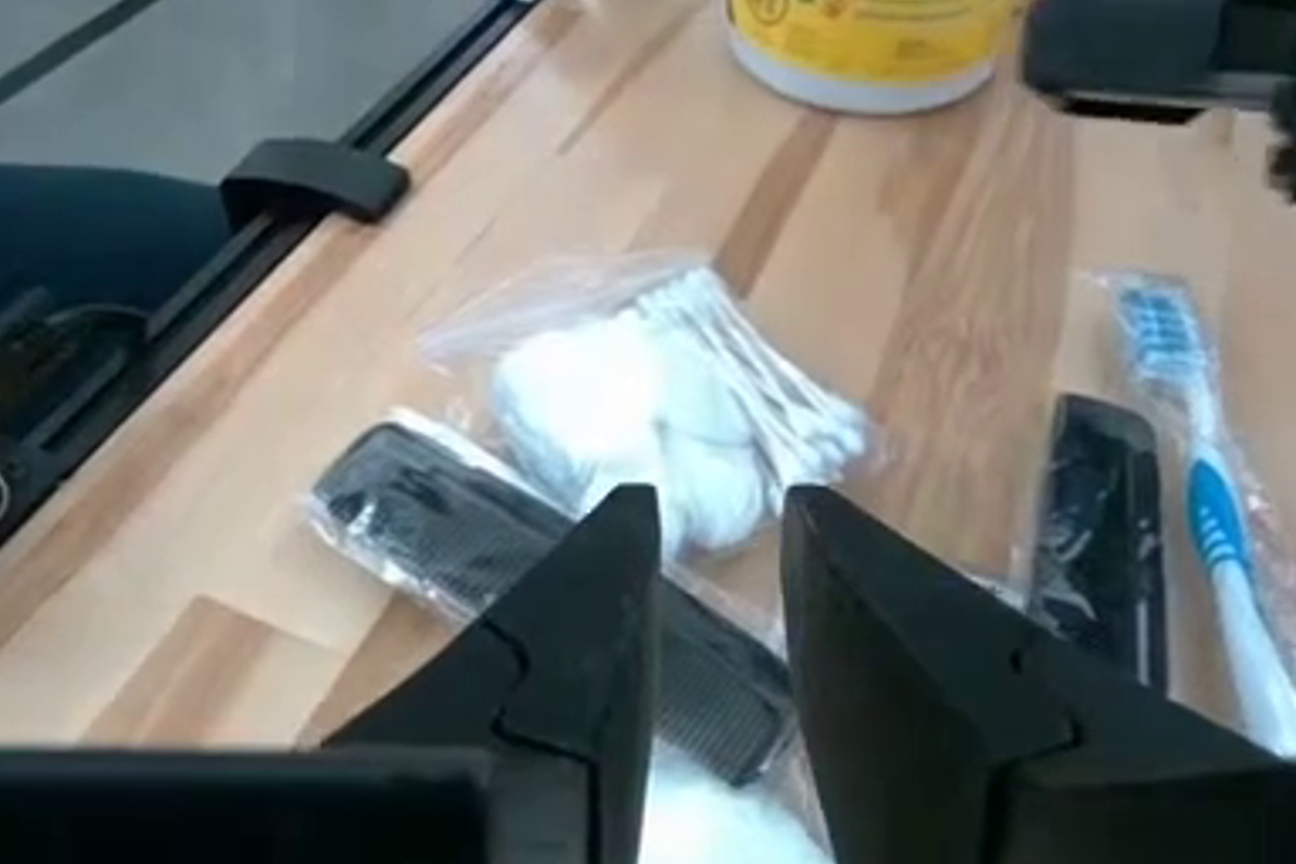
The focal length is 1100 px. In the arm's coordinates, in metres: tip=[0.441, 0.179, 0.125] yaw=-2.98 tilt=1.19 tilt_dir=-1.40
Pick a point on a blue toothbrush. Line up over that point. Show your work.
Blue toothbrush: at (1169, 352)
Where the gripper would land: below the picture
Offset right in the picture ≈ 0.140 m
Offset up in the picture ≈ 0.156 m
Picture right, in the arm's axes = (cos(yaw), sin(yaw)) = (cos(-2.98), sin(-2.98)) = (-0.987, -0.161)
Picture up, in the arm's axes = (-sin(yaw), cos(yaw)) = (0.161, -0.987)
Move = offset right × picture right + offset up × picture up = 0.140 × (-0.987, -0.161) + 0.156 × (0.161, -0.987) = (-0.113, -0.177) m
Goal = tip + move = (0.441, 0.179) + (-0.113, -0.177) = (0.328, 0.002) m
Distance to move = √((-0.113)² + (-0.177)²) = 0.210 m
Lined up before the move (within 0.02 m)? 0.210 ≥ 0.02, so no
